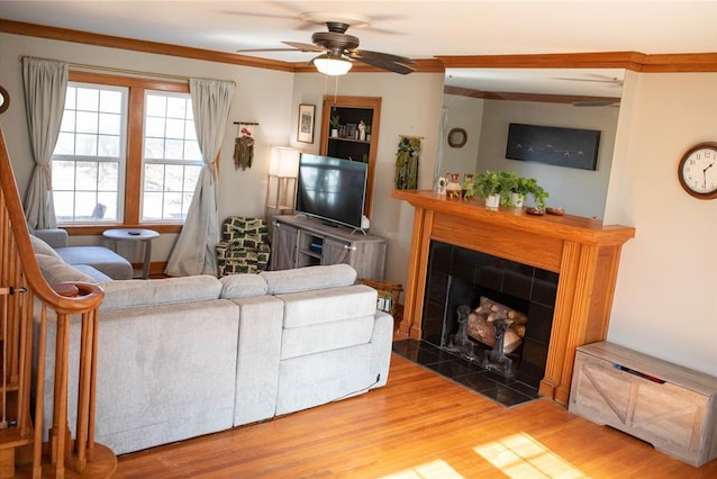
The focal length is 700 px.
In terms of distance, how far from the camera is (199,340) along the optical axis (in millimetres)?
3830

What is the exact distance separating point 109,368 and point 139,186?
4202mm

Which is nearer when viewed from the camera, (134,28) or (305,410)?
(305,410)

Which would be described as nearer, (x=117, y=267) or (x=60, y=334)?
(x=60, y=334)

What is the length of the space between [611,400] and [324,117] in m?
4.50

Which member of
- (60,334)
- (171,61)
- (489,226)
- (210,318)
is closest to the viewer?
(60,334)

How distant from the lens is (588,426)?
467cm

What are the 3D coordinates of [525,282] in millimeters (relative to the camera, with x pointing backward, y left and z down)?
(-5250, -1260, 327)

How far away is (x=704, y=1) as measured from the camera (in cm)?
287

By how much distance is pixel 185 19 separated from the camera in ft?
16.3

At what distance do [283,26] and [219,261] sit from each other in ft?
11.7

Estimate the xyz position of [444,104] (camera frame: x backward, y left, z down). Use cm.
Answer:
(-604, -75, -118)

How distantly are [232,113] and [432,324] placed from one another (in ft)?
11.3

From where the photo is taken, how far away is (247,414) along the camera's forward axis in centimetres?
415

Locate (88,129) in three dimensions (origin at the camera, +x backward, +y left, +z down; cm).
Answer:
(-704, 274, -111)

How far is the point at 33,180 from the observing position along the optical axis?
6.64 meters

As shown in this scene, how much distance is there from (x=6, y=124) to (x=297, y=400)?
4213 millimetres

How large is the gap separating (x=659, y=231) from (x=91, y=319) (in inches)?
146

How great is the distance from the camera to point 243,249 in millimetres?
7957

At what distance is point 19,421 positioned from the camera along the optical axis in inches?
111

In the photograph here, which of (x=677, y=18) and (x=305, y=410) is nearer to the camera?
(x=677, y=18)

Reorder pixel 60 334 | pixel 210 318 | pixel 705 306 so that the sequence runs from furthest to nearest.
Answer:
1. pixel 705 306
2. pixel 210 318
3. pixel 60 334

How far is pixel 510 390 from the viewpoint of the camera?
16.9 ft
